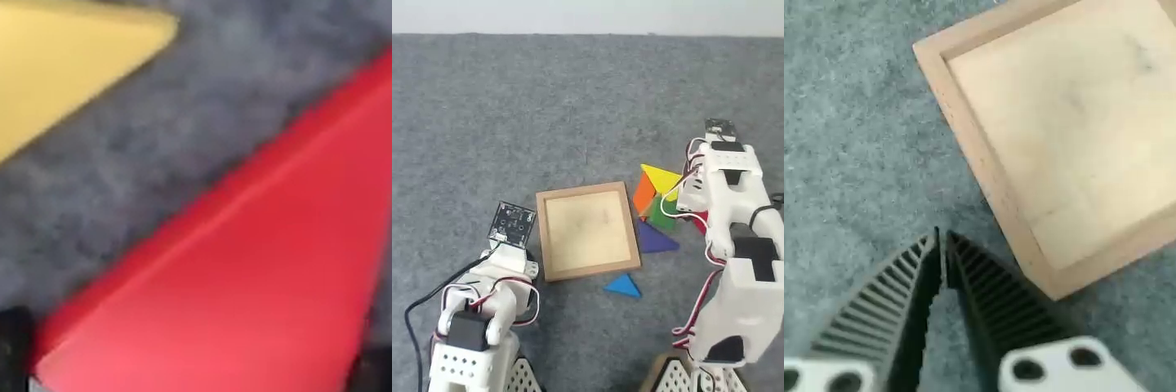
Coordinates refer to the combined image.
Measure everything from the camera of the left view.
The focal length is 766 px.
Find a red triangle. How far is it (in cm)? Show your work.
Position in the image: (233, 296)
Edge pixels: (116, 263), (368, 322)
Size in pixels = sqrt((368 - 116)^2 + (322 - 263)^2) = 259 px
Physical size ≈ 3.6 cm
Distance = focal length * physical size / size in pixels = 766 * 3.6 / 259 = 10.6 cm
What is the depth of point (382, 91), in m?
0.09
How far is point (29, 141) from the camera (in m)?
0.10
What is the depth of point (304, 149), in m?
0.10
